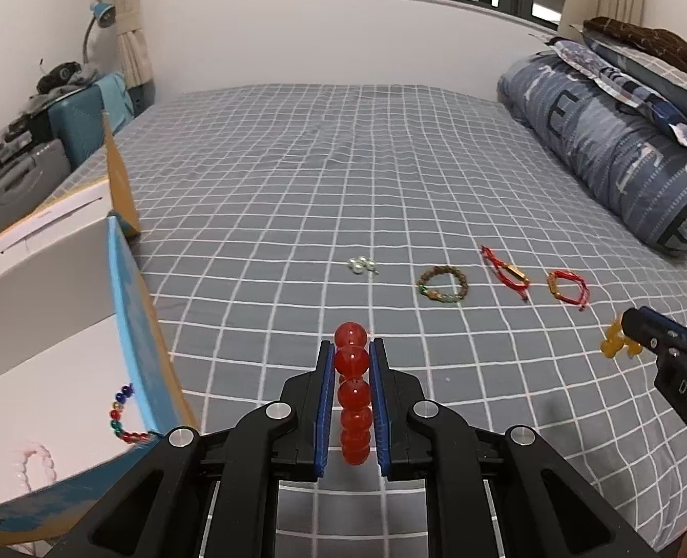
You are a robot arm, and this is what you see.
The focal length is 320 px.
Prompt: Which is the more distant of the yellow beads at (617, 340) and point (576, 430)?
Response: Point (576, 430).

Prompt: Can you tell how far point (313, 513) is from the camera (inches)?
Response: 7.1 in.

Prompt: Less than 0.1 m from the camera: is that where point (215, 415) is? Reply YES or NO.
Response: NO.

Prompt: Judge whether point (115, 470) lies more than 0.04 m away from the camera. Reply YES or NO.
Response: YES.

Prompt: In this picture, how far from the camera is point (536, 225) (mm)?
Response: 470 mm.

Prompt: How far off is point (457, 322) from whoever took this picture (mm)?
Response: 313 mm.

